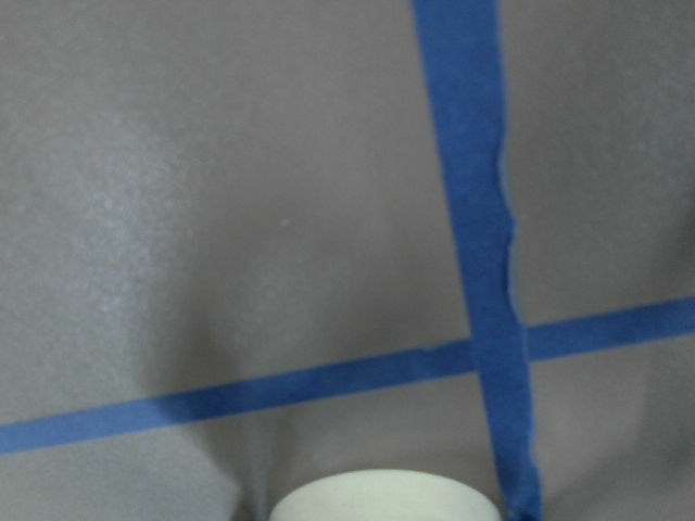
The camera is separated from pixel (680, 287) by 11.3 cm.
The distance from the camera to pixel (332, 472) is 15.5 cm.
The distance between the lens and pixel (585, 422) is 14.4 cm.
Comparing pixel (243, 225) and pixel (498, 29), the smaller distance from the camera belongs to pixel (498, 29).
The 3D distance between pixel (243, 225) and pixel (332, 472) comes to 9.0 cm.
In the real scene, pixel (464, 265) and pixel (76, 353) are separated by 9.8 cm, point to point.
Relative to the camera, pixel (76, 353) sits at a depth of 12.7 cm.
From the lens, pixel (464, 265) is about 11.1 cm away.
